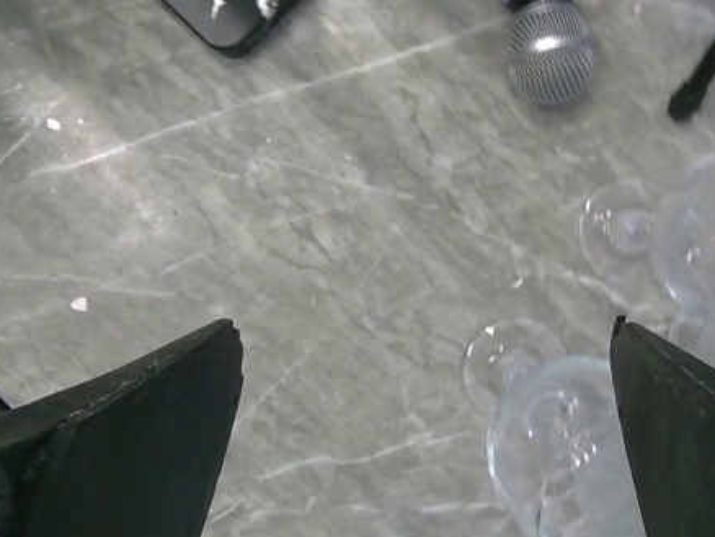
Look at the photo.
**Which image direction, right or left, takes a centred tool toward the purple microphone?**
right

**If the purple microphone were pushed a little toward the right edge of the frame, would it get farther from the centre?**
yes

